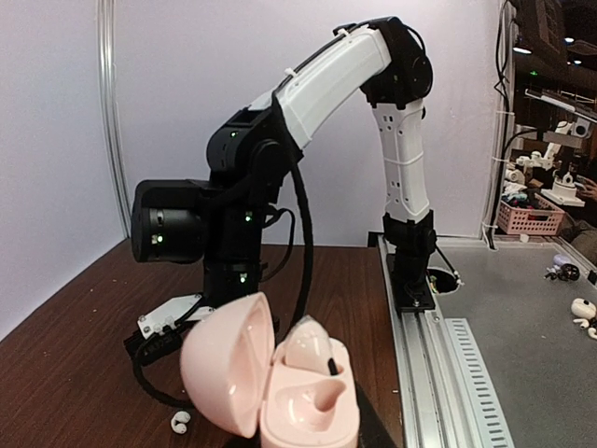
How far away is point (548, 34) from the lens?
0.454 meters

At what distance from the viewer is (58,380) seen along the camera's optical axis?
1.085 ft

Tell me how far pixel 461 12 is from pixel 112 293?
0.973 meters

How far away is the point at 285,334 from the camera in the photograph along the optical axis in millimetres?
463

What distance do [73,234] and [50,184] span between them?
0.465 ft

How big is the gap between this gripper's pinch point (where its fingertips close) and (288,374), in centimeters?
3.0

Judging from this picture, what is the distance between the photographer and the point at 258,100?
0.296m

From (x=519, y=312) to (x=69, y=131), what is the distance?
3.456ft

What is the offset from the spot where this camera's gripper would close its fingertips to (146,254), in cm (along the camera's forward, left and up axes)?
(13.5, 12.8, 3.6)

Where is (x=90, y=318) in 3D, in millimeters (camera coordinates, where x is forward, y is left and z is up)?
(473, 399, -157)

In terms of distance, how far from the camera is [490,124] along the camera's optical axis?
0.624m

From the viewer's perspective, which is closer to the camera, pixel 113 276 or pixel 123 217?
pixel 113 276

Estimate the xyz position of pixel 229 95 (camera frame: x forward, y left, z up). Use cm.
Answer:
(68.8, 18.4, 33.0)

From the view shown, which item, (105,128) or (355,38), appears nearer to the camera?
(355,38)

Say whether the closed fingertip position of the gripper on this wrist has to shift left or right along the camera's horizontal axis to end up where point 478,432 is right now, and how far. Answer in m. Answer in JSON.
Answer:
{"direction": "right", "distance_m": 0.195}

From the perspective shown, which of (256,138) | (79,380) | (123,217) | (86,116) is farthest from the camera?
(123,217)

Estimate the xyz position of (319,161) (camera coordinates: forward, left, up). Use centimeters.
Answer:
(72.7, -3.0, 16.9)

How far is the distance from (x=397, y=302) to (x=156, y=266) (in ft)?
1.723

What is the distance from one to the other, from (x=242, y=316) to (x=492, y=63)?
2.560 ft

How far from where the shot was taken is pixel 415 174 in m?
0.444

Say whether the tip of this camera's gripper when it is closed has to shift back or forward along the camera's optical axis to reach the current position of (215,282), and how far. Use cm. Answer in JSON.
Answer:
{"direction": "forward", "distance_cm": 19.0}

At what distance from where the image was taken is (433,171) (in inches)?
27.22

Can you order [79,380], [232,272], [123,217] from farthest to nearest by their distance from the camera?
[123,217] → [79,380] → [232,272]

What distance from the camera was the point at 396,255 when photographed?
1.818 feet

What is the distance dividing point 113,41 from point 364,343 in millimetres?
965

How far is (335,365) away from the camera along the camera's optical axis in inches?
2.86
